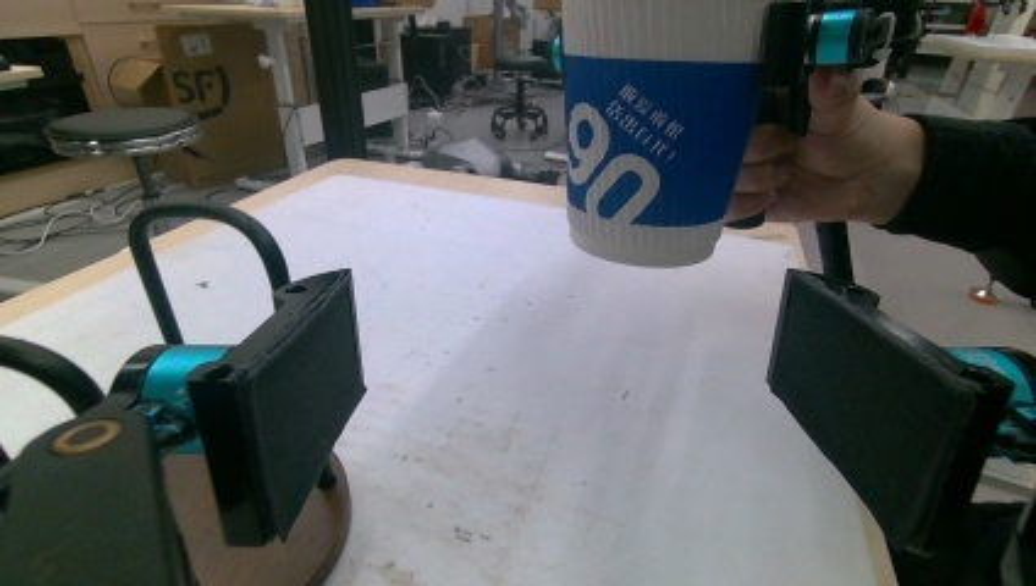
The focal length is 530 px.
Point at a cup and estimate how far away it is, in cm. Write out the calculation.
Pixel: (660, 125)
Opposite edges: (568, 134), (748, 134)
Size in the image = 748 - 568 = 180 px
Actual size ≈ 5.9 cm
Distance from the camera = focal length × actual size / size in the image = 530 × 5.9 / 180 = 17.4 cm
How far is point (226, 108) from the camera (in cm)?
221.9
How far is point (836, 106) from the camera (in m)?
0.219
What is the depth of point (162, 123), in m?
1.289
